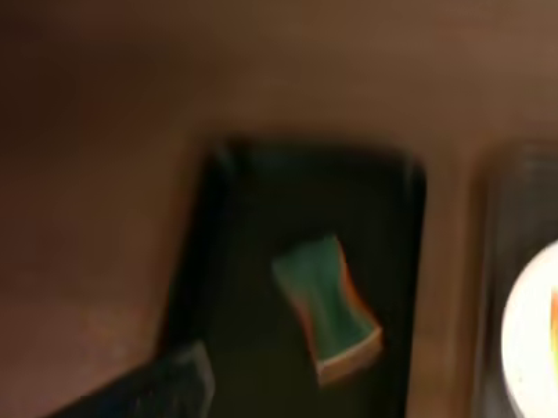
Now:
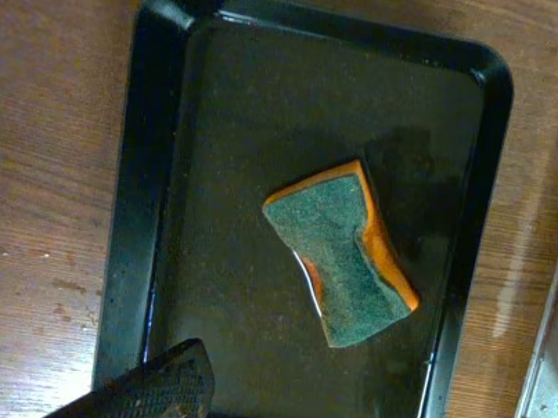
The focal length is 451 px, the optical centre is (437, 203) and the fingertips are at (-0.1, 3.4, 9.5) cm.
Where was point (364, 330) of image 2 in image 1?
[343, 347]
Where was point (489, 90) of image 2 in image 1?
[413, 182]
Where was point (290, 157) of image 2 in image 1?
[290, 238]
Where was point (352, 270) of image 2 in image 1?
[333, 306]
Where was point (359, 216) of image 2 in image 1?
[336, 266]
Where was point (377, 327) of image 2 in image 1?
[352, 344]
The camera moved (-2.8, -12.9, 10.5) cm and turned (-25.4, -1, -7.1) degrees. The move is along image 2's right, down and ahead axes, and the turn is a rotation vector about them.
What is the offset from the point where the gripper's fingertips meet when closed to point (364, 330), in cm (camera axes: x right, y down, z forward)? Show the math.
Match in image 1: (343, 347)
Lens distortion: small
With the camera's turn undone = (343, 347) rotated by (25.4, 1, 7.1) degrees = (350, 131)
Disparity in y = 131 - 330 = -199 px
Pixels from centre = 131 - 203 = -72 px
Depth = (focal length * move down - pixels from centre * move ahead) / disparity = (451 * (-12.9) - (-72) * 10.5) / (-199) = (-5817.9 - (-756)) / (-199) = -5061.9 / (-199) = 25.4 cm
Right of the camera = (x - centre x) * depth / focal length = (364 - 437) * 25.4 / 451 = -4.1 cm
Down from the camera = (y - centre y) * depth / focal length = (330 - 203) * 25.4 / 451 = 7.2 cm
Offset = (right, down, depth) - fingertips = (-4.1, 7.2, 25.4) - (-0.1, 3.4, 9.5) = (-4.0, 3.8, 15.9) cm
If I closed now, would that point be between the fingertips? no
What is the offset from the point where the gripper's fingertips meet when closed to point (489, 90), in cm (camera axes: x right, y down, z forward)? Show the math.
Match in image 1: (413, 182)
Lens distortion: small
With the camera's turn undone = (413, 182) rotated by (25.4, 1, 7.1) degrees = (435, -40)
Disparity in y = -40 - 90 = -130 px
Pixels from centre = -40 - 203 = -243 px
Depth = (focal length * move down - pixels from centre * move ahead) / disparity = (451 * (-12.9) - (-243) * 10.5) / (-130) = (-5817.9 - (-2551.5)) / (-130) = -3266.4 / (-130) = 25.1 cm
Right of the camera = (x - centre x) * depth / focal length = (489 - 437) * 25.1 / 451 = 2.9 cm
Down from the camera = (y - centre y) * depth / focal length = (90 - 203) * 25.1 / 451 = -6.3 cm
Offset = (right, down, depth) - fingertips = (2.9, -6.3, 25.1) - (-0.1, 3.4, 9.5) = (3.0, -9.7, 15.6) cm
If I closed now, would that point be between the fingertips? no
